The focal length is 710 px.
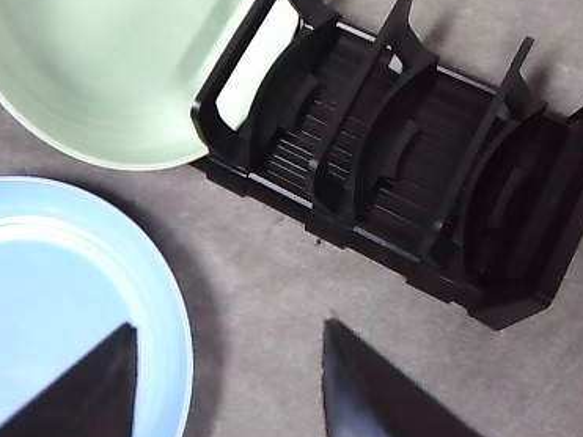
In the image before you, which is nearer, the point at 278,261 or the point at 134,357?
the point at 134,357

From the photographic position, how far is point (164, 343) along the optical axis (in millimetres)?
352

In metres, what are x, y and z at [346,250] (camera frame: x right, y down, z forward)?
(0.029, 0.017, 0.381)

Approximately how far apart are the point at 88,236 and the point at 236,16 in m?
0.144

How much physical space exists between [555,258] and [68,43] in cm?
23.7

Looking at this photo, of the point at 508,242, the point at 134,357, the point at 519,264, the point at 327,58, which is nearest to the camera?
the point at 134,357

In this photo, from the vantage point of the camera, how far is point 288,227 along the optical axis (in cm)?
38.4

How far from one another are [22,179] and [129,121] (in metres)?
0.066

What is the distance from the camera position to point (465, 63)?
410 millimetres

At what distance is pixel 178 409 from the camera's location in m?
0.338

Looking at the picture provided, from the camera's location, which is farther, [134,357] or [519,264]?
[519,264]

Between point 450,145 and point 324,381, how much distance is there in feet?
0.958

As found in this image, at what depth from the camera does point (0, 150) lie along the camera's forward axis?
15.53 inches

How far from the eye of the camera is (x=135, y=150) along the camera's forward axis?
343mm

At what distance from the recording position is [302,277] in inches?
14.84

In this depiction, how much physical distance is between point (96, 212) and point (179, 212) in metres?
0.047

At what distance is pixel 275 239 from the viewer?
382 millimetres

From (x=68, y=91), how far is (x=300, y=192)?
129 millimetres

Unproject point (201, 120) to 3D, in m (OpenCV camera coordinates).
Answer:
(-0.043, -0.047, 0.333)

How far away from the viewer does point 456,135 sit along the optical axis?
1.282 feet

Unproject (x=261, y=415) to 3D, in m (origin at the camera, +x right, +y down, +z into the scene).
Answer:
(-0.015, 0.098, 0.358)

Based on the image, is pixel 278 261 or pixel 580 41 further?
pixel 580 41

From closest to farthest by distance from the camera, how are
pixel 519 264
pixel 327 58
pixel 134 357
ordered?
pixel 134 357 < pixel 519 264 < pixel 327 58
